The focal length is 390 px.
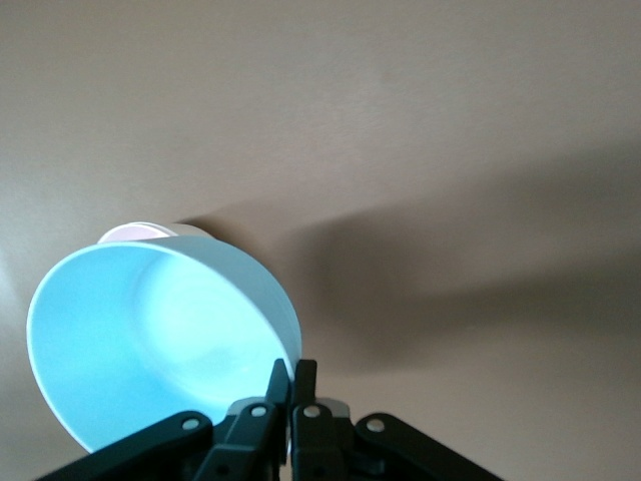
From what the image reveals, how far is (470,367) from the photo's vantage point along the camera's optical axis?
0.269 metres

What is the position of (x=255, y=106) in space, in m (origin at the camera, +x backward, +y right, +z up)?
(-0.277, -0.048, 0.097)

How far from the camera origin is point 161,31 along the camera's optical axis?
289 mm

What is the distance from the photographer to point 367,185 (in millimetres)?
263

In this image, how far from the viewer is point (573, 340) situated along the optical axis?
24.0cm

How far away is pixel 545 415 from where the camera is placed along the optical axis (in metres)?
0.258

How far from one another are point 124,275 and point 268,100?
15.7cm

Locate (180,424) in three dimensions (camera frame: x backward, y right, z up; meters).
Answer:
(-0.108, -0.040, -0.051)

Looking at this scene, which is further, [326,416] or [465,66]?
[465,66]

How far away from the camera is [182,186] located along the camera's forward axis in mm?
317

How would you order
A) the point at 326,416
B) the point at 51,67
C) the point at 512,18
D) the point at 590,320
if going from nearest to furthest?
the point at 326,416 → the point at 512,18 → the point at 590,320 → the point at 51,67

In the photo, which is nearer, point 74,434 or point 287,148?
point 74,434

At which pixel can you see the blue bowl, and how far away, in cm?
(165, 331), 19.7 cm

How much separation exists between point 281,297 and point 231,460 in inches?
3.04

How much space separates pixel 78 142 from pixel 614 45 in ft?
1.308

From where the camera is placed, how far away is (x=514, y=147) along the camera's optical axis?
0.226 m

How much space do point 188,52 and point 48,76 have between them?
153 mm

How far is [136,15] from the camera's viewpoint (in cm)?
29.3
